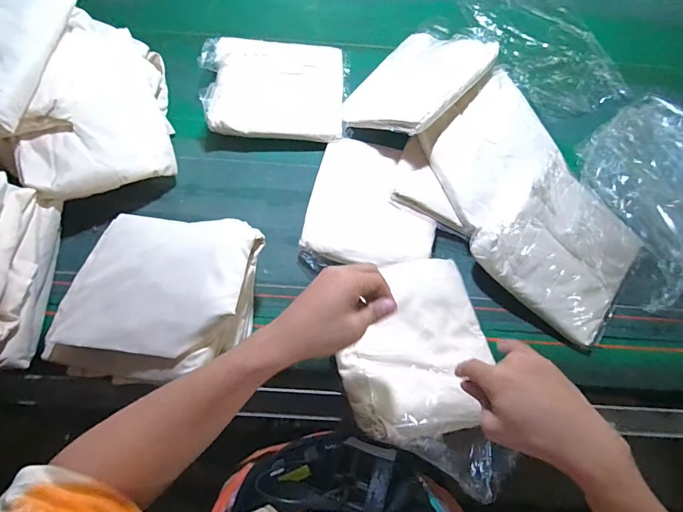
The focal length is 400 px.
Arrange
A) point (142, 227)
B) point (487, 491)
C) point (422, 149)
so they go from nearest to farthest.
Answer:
1. point (487, 491)
2. point (142, 227)
3. point (422, 149)

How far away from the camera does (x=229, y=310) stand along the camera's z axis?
1.527 ft

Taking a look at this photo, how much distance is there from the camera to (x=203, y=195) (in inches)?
26.37

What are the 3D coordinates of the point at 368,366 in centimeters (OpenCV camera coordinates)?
(3.7, 14.3, 51.2)

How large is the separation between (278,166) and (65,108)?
1.018 ft

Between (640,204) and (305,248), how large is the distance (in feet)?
1.764

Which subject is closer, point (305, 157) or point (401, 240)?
point (401, 240)

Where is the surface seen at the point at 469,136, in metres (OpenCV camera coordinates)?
(0.205, -0.192, 0.623)

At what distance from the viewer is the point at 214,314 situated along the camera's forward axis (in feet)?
1.511

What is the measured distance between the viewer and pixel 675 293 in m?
0.544

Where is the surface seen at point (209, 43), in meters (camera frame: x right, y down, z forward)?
(-0.227, -0.369, 0.707)

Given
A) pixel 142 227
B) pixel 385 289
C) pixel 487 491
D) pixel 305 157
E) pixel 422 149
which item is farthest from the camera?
pixel 305 157

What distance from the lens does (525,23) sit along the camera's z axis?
31.17 inches

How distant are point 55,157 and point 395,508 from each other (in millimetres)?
628

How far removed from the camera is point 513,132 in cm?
62.4

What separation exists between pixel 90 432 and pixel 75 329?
7.08 inches

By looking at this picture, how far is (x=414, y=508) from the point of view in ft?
1.386

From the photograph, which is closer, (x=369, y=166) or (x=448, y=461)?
(x=448, y=461)

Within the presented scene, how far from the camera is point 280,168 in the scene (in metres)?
0.727

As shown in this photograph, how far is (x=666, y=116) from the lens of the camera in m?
0.661

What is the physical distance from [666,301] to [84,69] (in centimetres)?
90.9

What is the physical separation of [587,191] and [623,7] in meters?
0.583

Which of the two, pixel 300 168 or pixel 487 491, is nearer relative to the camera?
pixel 487 491
